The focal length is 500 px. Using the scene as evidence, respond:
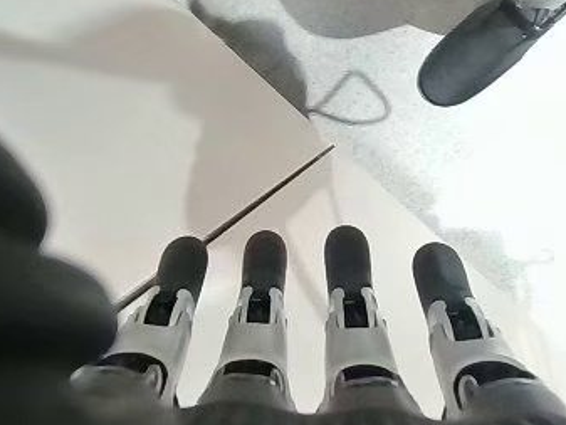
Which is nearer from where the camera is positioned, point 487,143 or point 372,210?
point 372,210

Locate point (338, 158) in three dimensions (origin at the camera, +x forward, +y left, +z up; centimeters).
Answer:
(47.0, -5.1, 4.9)

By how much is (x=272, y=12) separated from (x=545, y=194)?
0.347 metres

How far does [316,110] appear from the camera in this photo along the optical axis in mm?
574

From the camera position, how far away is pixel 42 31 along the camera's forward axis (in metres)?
0.277

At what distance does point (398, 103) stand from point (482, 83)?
0.083 meters

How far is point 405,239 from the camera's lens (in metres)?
0.427

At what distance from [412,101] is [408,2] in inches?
3.78

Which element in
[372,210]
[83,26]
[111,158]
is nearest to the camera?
[111,158]

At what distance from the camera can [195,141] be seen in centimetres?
30.5

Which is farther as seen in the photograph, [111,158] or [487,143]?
[487,143]

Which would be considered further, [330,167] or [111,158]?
[330,167]

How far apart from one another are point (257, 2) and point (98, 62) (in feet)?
1.018

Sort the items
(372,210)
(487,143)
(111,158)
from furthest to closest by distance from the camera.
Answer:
(487,143)
(372,210)
(111,158)

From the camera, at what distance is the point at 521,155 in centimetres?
53.8

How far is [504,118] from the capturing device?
0.536m

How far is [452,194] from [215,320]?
0.421m

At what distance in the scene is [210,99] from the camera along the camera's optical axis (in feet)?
1.223

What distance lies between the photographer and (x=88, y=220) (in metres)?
0.188

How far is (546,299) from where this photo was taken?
21.68 inches

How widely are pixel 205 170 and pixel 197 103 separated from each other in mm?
86

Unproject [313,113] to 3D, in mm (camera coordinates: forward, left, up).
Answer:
(575, -34, 110)

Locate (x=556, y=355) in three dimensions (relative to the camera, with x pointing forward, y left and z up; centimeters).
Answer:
(48.7, -26.8, -14.0)
